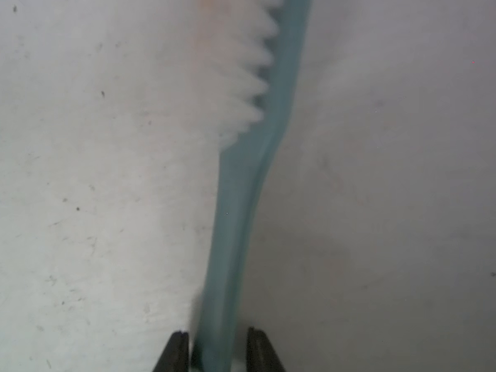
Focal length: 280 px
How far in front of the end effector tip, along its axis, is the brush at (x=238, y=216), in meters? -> 0.014 m
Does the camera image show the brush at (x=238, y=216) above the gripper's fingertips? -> yes
